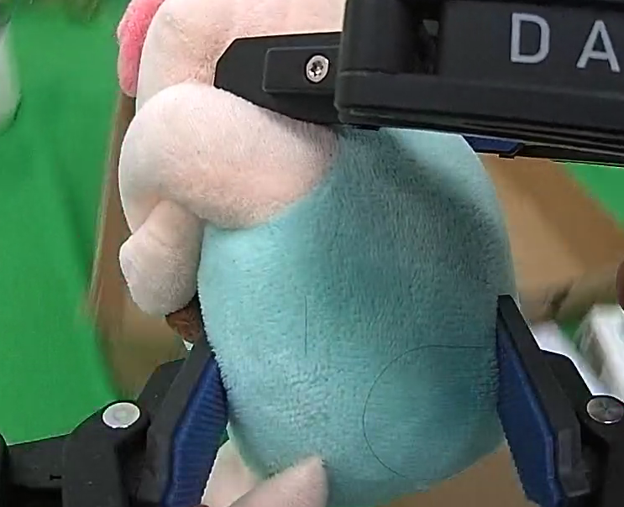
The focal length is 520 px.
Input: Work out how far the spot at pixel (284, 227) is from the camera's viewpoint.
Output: 11.3 cm.
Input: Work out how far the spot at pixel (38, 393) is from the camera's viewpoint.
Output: 33.7 cm.
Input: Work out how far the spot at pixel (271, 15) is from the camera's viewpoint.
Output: 13.0 cm.
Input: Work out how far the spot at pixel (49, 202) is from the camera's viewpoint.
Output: 48.4 cm.
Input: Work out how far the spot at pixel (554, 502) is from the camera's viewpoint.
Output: 6.9 cm.
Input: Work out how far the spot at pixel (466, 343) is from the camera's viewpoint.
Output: 11.3 cm.
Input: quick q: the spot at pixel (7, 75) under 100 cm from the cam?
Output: Yes.
